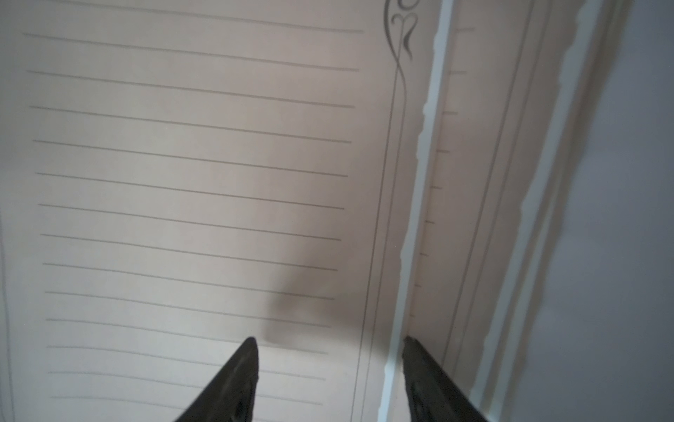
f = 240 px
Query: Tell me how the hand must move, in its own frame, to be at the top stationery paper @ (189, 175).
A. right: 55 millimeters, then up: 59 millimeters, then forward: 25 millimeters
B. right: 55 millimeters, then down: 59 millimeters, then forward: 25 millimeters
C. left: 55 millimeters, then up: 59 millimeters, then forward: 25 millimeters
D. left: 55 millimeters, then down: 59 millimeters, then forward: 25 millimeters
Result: C. left: 55 millimeters, then up: 59 millimeters, then forward: 25 millimeters
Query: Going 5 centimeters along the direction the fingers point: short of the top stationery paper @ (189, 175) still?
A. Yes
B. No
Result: B. No
